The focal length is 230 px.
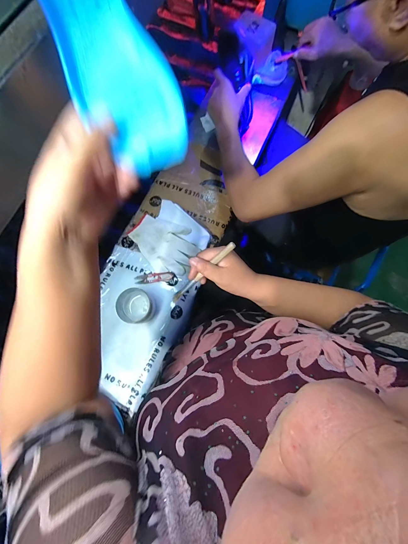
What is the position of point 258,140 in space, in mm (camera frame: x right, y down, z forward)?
(168, -404, 718)

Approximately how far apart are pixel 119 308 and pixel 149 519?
0.42m

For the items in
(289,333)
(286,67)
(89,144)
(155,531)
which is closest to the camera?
(155,531)

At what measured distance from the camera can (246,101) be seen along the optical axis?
2.111ft

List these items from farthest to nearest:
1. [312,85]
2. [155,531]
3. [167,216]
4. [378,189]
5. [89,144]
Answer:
[312,85]
[167,216]
[378,189]
[89,144]
[155,531]

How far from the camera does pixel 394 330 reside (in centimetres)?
27.2

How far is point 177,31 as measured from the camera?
932 mm

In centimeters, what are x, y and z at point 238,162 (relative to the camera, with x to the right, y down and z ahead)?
(7.9, -25.2, 53.6)

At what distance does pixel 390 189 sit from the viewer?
39.8 cm

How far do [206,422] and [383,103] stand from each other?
453mm

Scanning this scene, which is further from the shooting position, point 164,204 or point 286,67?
point 286,67

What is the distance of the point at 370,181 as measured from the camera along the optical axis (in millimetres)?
393

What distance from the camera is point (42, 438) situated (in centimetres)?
21.3

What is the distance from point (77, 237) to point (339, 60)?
1.17 metres

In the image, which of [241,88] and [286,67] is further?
[286,67]

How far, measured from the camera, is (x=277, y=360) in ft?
0.86

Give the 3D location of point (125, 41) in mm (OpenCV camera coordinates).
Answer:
(-71, -207, 210)

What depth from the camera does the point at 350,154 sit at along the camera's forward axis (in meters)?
0.37

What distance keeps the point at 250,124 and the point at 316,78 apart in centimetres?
48.9

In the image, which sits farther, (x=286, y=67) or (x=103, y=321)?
(x=286, y=67)

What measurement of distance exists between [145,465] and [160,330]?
372mm

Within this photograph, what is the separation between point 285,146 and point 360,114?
0.59 metres

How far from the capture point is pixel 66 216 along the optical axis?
20.8 centimetres
